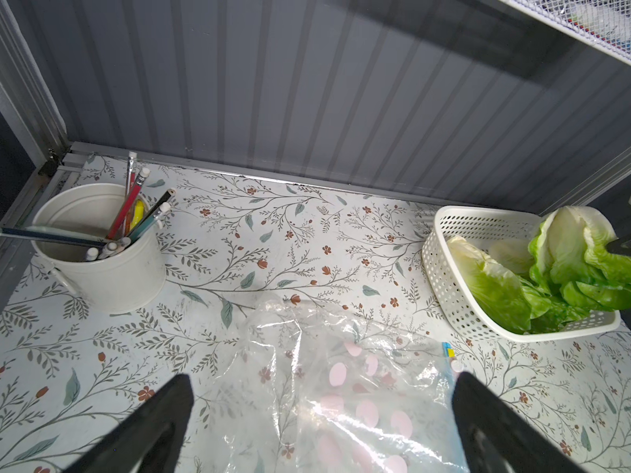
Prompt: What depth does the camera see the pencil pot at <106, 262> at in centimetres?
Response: 24.9

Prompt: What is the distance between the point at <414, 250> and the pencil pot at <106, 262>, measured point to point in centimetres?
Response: 48.3

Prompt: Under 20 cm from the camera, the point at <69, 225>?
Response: no

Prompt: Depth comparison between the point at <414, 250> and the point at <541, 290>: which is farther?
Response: point at <414, 250>

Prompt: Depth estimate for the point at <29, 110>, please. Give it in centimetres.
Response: 39.6

